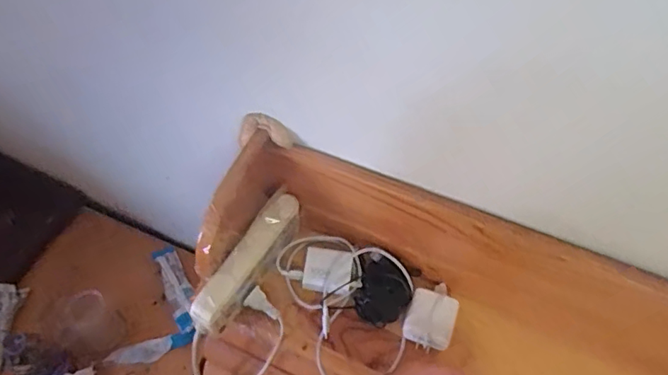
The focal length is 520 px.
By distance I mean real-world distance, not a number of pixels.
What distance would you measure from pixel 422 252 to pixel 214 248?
0.24 meters

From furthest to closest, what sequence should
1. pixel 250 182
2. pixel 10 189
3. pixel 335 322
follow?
pixel 10 189 → pixel 335 322 → pixel 250 182

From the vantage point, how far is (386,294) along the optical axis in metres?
0.61

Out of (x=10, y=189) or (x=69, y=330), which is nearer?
(x=69, y=330)

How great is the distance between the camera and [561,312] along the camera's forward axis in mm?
593

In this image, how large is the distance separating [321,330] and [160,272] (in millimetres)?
514

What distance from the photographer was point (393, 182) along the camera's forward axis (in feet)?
1.75

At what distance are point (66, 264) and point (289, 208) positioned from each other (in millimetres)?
639

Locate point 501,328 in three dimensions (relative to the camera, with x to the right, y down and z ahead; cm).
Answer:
(19.6, 16.6, 60.9)

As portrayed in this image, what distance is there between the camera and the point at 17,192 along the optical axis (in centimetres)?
104.8

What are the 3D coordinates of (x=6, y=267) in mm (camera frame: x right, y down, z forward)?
(-672, 163, 1070)

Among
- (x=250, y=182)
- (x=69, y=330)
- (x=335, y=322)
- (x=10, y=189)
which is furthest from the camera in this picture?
(x=10, y=189)

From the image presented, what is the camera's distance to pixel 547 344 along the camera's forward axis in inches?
23.45

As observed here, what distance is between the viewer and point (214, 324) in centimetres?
55.9

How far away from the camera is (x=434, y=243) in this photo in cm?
58.4

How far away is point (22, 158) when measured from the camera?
3.286 ft

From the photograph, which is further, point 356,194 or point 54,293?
point 54,293

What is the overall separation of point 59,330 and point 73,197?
28.9cm

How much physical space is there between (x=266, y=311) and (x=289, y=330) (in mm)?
36

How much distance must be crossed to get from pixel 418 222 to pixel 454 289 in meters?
0.12

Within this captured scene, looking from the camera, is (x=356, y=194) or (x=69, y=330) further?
(x=69, y=330)

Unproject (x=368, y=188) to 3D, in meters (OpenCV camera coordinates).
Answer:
(0.037, 0.001, 0.552)

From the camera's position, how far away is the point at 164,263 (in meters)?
1.01
